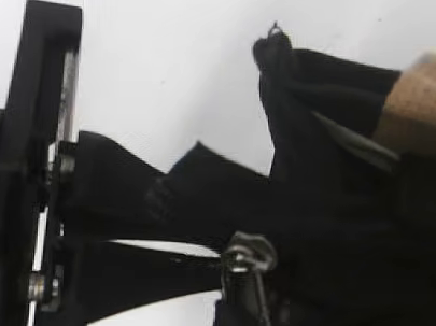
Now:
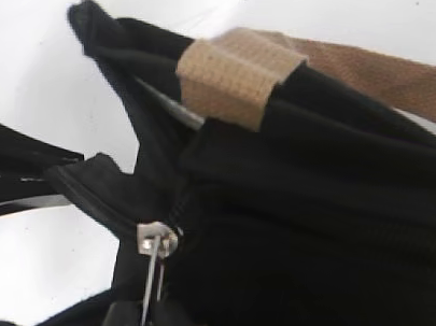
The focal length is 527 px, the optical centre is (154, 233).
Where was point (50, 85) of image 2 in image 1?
[172, 117]
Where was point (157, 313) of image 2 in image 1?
on the gripper
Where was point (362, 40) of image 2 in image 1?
out of view
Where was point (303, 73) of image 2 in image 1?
out of view
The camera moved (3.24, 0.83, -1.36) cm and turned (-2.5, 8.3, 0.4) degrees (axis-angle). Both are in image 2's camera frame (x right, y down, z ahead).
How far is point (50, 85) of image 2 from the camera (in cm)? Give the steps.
Match in image 1: (172, 117)
Lens distortion: small
With the camera's turn undone = (172, 117) rotated by (2.5, -8.3, -0.4) degrees = (94, 92)
Disparity in x = 94 − 50 = 44 px
Pixels from centre = 94 − 154 = -60 px
Depth = (focal length × move right − pixels from centre × move ahead) / disparity = (527 × 3.24 − (-60) × (-1.36)) / 44 = (1707.48 − 81.6) / 44 = 1625.88 / 44 = 37.0 cm
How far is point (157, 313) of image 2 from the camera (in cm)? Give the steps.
Match in image 1: it moves with the camera, so can't triangulate
Depth by eye ≈ 10.9 cm
